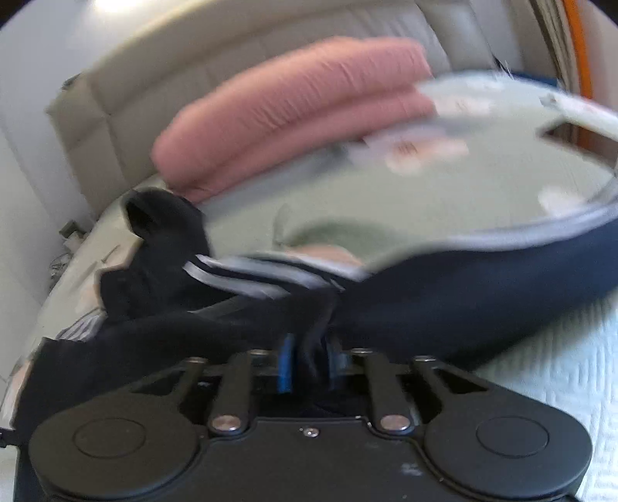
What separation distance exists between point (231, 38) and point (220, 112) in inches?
21.81

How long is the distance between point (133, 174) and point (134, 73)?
0.386 m

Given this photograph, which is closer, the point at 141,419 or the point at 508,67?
the point at 141,419

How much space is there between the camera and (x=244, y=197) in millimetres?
458

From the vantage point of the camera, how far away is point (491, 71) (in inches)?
28.48

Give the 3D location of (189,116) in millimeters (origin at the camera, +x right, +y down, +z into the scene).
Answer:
(-231, -283, 436)

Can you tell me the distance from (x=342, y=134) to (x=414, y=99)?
0.149 metres

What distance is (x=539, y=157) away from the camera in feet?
0.973

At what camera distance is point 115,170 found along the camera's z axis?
844 mm

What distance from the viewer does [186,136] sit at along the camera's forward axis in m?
0.428

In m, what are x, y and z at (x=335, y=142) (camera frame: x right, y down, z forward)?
(0.036, -0.219, 0.459)

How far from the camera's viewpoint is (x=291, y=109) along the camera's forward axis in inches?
15.90

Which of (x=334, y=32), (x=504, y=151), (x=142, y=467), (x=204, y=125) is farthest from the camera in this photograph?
(x=334, y=32)

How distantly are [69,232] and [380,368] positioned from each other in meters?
1.622

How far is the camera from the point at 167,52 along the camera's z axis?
650 millimetres

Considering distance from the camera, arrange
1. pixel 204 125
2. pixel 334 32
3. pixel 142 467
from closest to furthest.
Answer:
pixel 142 467 < pixel 204 125 < pixel 334 32

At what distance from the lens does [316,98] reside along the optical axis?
397mm

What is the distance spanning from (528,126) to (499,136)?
0.297 feet

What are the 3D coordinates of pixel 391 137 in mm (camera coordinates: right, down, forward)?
(135, -234, 454)

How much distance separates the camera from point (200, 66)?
0.709 metres

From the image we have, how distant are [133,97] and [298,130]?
762mm

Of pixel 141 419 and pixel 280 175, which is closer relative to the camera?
pixel 141 419
